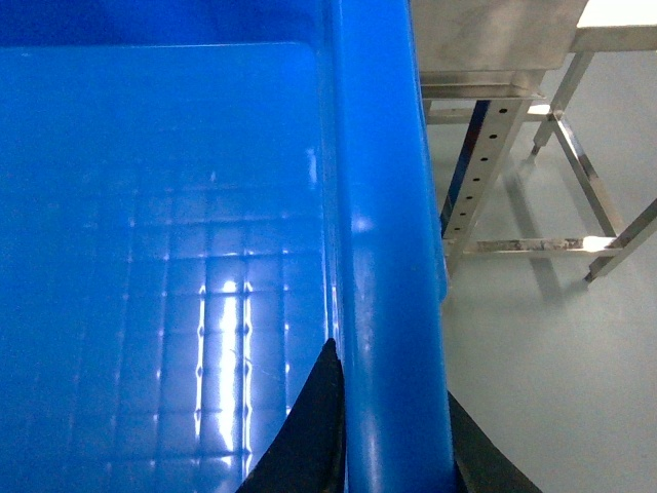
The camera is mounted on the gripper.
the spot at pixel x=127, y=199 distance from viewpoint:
9.4 inches
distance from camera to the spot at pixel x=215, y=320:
8.7 inches
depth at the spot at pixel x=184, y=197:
9.4 inches
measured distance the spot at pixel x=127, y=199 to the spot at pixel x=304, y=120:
4.7 inches
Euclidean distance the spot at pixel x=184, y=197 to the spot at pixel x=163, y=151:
1.4 inches
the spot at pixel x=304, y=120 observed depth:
10.5 inches
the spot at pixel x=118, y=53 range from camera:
11.0 inches
